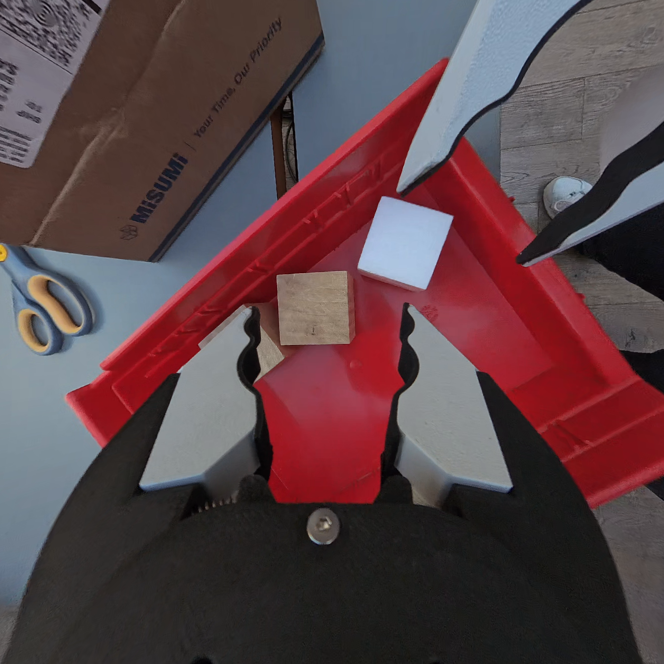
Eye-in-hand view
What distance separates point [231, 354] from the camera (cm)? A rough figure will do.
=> 10 cm
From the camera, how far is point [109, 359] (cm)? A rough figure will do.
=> 17 cm
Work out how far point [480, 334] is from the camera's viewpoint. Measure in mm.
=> 229 mm
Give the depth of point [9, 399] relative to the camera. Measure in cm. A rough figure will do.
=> 31 cm
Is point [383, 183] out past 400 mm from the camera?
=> no
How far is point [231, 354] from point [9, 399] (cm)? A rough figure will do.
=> 40 cm
